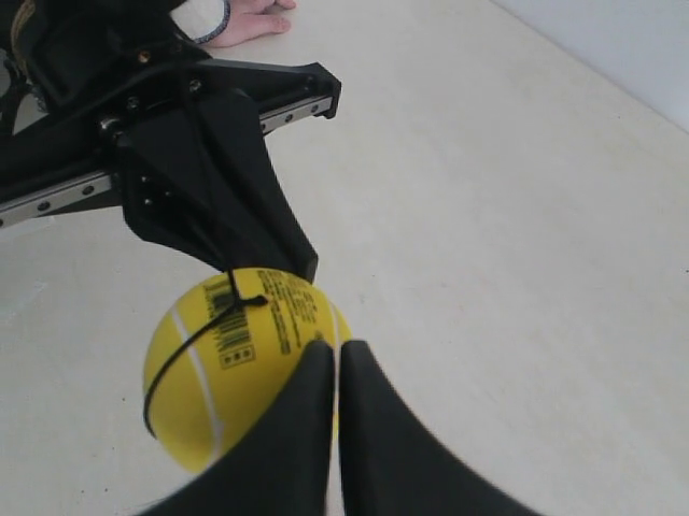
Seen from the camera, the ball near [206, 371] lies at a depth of 11.4 cm.
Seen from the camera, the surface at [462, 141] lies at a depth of 52.8 cm.
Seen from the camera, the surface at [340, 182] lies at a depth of 49.2 cm.
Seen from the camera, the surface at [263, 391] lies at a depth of 11.4 cm.
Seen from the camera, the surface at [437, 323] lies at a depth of 38.1 cm.
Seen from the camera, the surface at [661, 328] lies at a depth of 37.2 cm.
